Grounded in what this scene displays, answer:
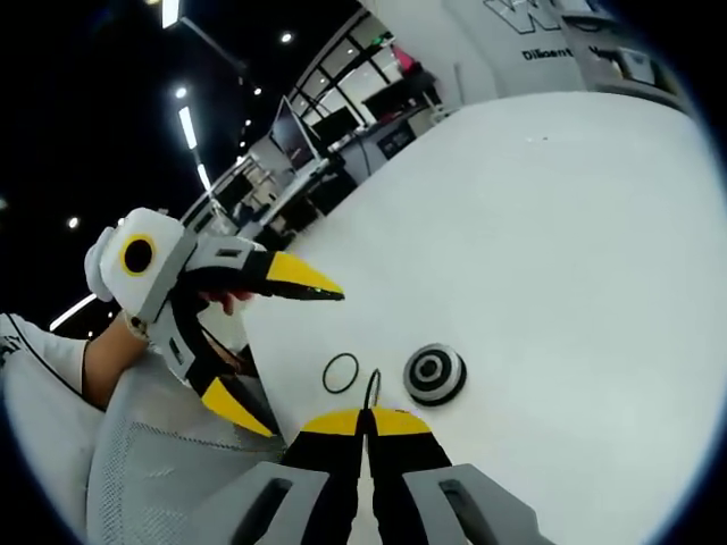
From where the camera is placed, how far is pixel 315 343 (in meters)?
0.277

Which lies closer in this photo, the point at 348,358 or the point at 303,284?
the point at 303,284

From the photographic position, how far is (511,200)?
0.785 feet

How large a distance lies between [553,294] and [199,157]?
4971 mm

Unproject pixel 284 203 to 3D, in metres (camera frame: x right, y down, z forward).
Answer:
(-0.224, -0.233, 0.600)

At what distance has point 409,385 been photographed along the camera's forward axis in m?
0.152

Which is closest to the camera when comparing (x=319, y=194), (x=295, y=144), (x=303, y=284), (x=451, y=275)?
(x=303, y=284)

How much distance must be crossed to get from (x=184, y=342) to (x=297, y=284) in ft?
0.296

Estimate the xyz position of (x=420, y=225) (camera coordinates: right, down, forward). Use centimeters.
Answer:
(7.4, -8.7, 31.5)

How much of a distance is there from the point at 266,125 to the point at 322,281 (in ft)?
18.249

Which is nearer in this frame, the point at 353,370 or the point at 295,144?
the point at 353,370

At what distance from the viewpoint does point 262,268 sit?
0.462ft

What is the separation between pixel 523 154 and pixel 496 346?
1.105 feet

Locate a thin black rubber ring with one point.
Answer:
(369, 390)

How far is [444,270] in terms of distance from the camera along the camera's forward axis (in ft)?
0.766

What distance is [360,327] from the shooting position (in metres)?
0.250

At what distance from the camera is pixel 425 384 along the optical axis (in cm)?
14.6

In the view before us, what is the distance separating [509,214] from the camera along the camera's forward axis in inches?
8.96
